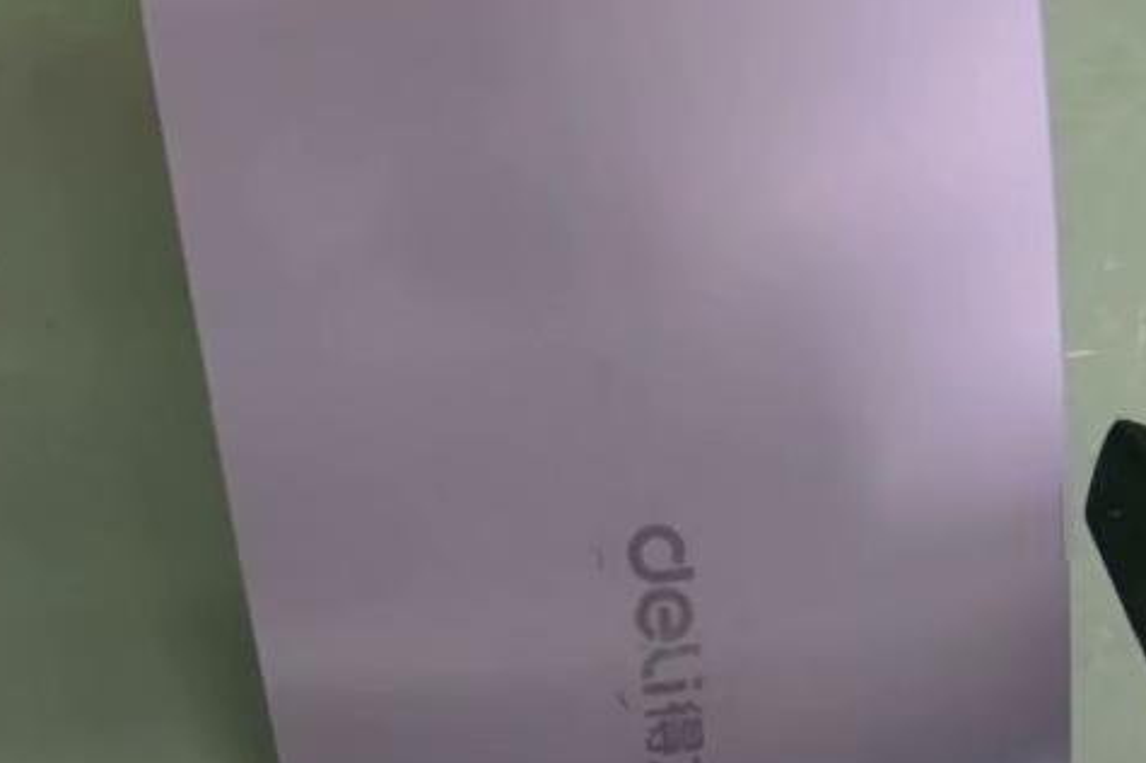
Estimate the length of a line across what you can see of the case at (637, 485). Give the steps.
True size ≈ 6.0 cm
Endpoints: (239, 554), (1064, 413)
Apparent size = √((1064 − 239)² + (554 − 413)²) = 837 px
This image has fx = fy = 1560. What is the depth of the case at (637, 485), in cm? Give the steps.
Distance from the camera = focal length × true size / apparent size = 1560 × 6.0 / 837 = 11.2 cm
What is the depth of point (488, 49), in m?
0.106
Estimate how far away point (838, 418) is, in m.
0.110
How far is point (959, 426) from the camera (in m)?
0.111
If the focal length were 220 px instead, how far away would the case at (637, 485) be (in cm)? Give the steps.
Distance from the camera = focal length × true size / apparent size = 220 × 6.0 / 837 = 1.6 cm
